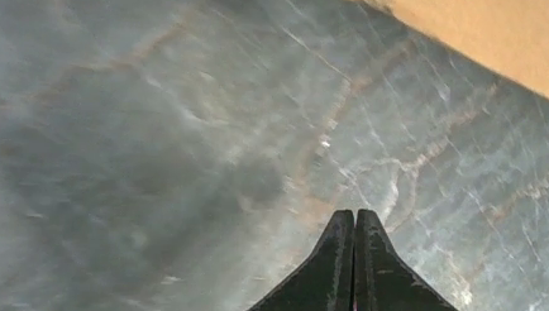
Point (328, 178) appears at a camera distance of 17.7 cm.
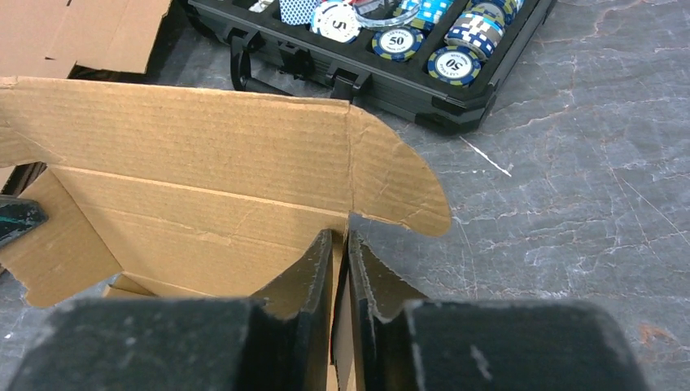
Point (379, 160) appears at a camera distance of 12.3 cm.
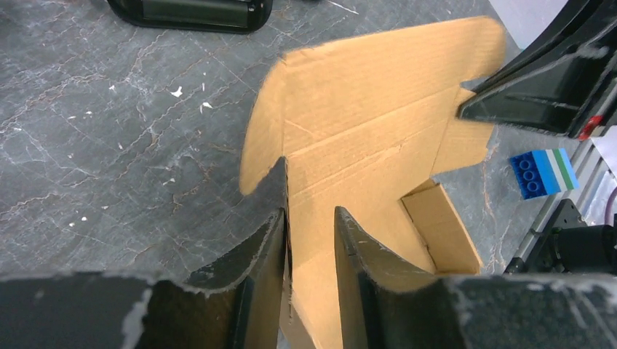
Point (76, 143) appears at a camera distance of 21.7 cm.
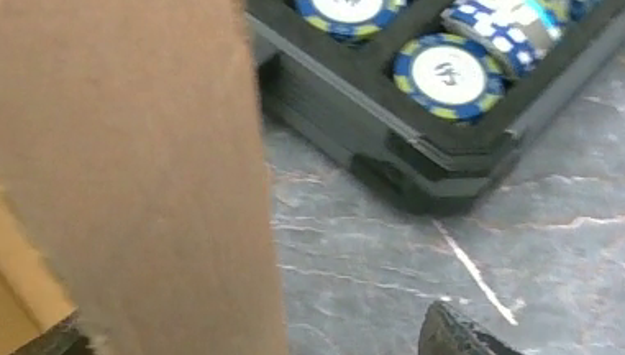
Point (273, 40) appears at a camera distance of 27.1 cm.
